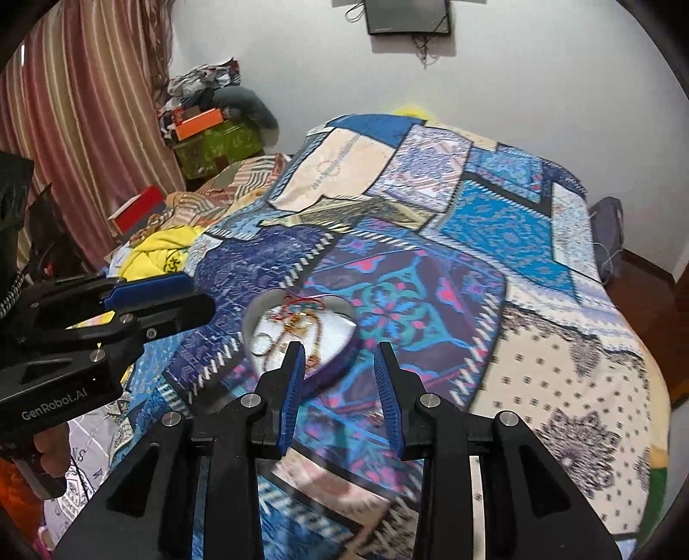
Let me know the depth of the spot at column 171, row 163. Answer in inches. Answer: Roughly 56.0 in.
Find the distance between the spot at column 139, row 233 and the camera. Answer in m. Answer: About 0.789 m.
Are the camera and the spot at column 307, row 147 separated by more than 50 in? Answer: no
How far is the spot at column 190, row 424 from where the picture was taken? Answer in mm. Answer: 65 mm or so.
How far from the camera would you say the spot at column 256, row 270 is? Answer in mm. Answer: 307 mm or so.
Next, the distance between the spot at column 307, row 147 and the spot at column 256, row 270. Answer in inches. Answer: Roughly 17.2 in.
